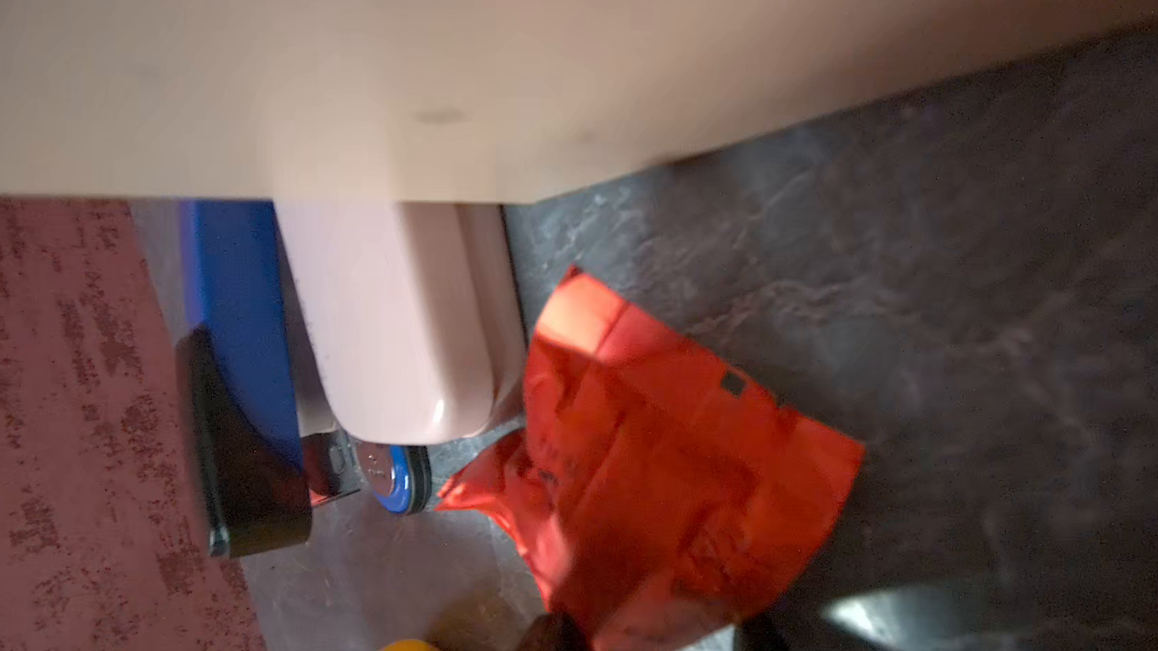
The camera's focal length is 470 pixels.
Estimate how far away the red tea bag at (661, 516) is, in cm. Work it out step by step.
Actual size ≈ 5.4 cm
Edge pixels: (522, 429), (782, 592)
Apparent size = √((782 - 522)² + (592 - 429)²) = 307 px
Distance = focal length × actual size / apparent size = 470 × 5.4 / 307 = 8.3 cm
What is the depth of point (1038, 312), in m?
0.062
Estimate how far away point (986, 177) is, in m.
0.063
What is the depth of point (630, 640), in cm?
8.0
